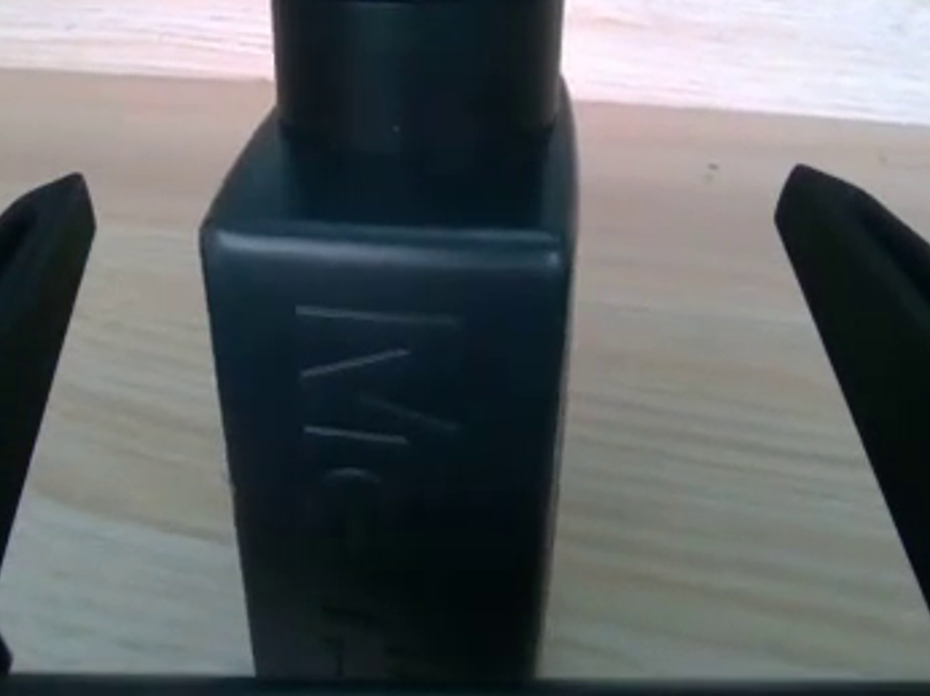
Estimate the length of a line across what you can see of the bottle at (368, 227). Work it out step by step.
Actual size: about 3.2 cm
Opposite edges: (202, 227), (576, 227)
Apparent size = 576 - 202 = 374 px
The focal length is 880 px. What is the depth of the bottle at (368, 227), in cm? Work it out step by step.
Depth = focal length * actual size / apparent size = 880 * 3.2 / 374 = 7.5 cm
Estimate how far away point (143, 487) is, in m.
0.189
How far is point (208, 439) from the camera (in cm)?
20.3
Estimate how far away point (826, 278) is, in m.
0.110
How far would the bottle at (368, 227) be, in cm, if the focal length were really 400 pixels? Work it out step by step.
Depth = focal length * actual size / apparent size = 400 * 3.2 / 374 = 3.4 cm
